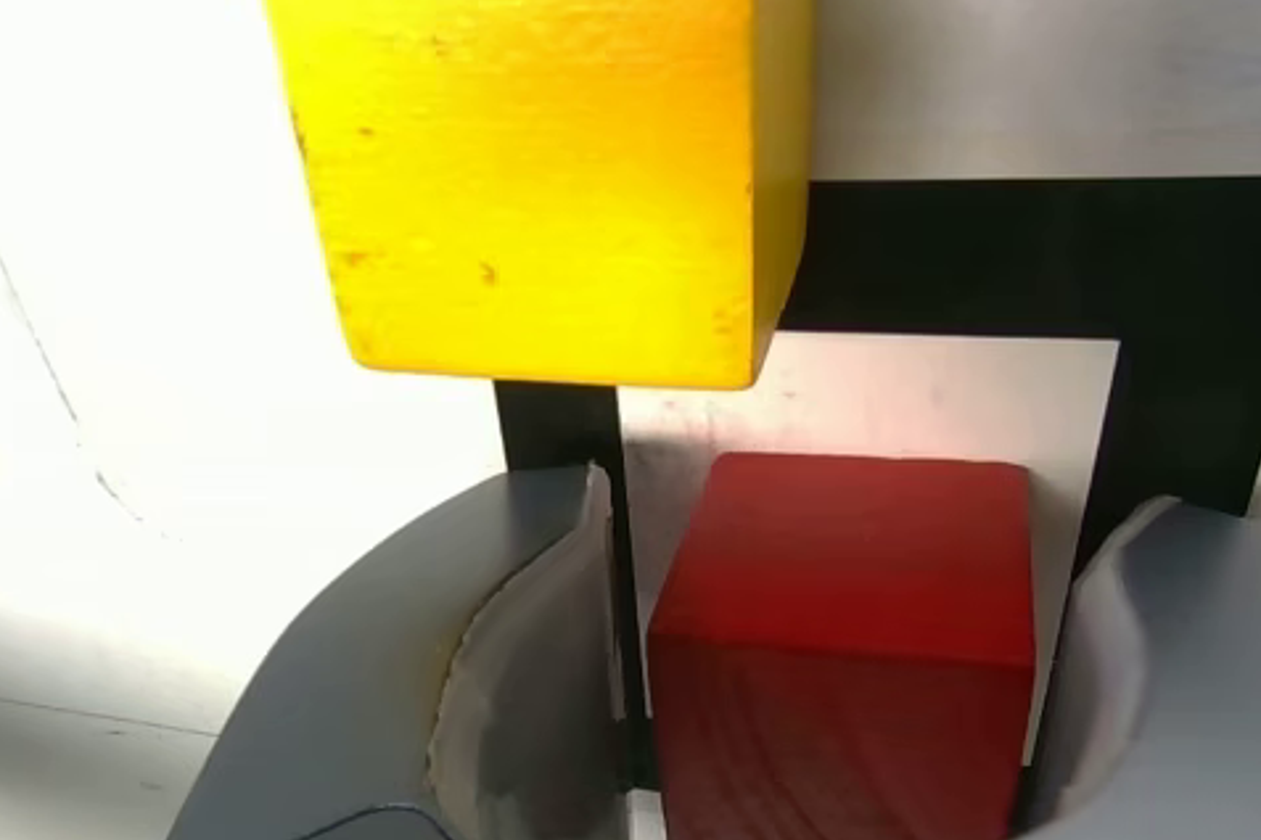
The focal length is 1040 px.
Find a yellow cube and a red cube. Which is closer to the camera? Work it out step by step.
Yellow cube: at (556, 128), depth ≈ 8.3 cm
Red cube: at (844, 622), depth ≈ 10.8 cm
Compare the depths: 8.3 < 10.8
Closer to the camera: yellow cube
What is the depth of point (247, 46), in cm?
12.7
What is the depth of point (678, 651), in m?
0.11
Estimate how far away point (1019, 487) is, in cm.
12.6
